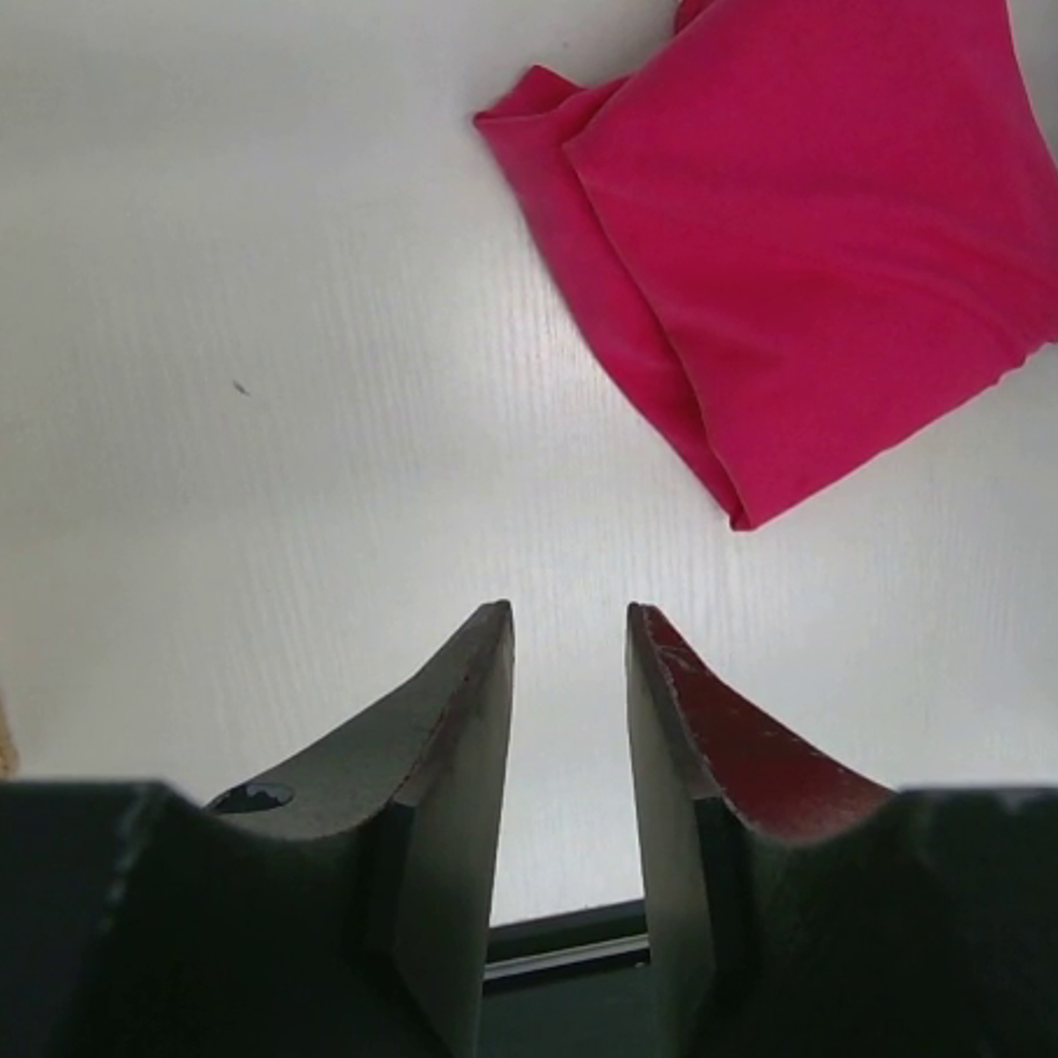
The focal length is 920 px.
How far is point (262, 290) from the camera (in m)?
0.349
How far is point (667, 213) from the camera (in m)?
0.315
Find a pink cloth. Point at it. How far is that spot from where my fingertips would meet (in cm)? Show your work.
Where the fingertips would meet: at (567, 618), depth ≈ 14.9 cm
Pink cloth: at (807, 229), depth ≈ 32.5 cm
Forward = object depth - fingertip depth = 32.5 - 14.9 = 17.6 cm
Right of the fingertips ≈ 8.4 cm
Down from the fingertips ≈ -11.8 cm
Straight-line distance = √(forward² + right² + down²) = √(17.6² + 8.4² + (-11.8)²) = 22.8 cm
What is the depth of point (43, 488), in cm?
35.4
